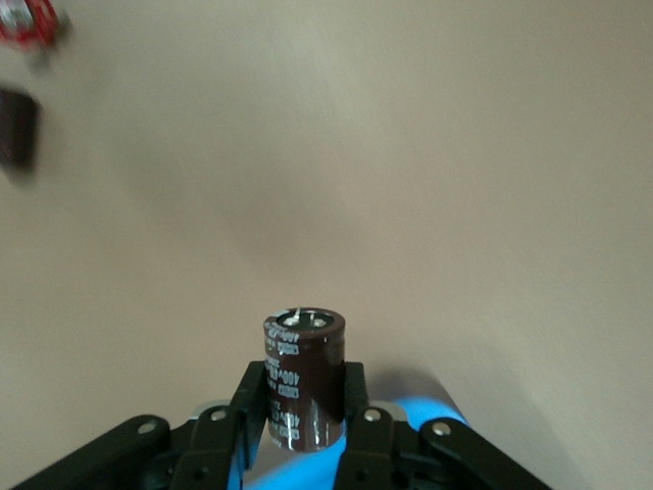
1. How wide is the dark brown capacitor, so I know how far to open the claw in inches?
About 1.1 inches across.
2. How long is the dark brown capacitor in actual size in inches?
2.0 inches or so.
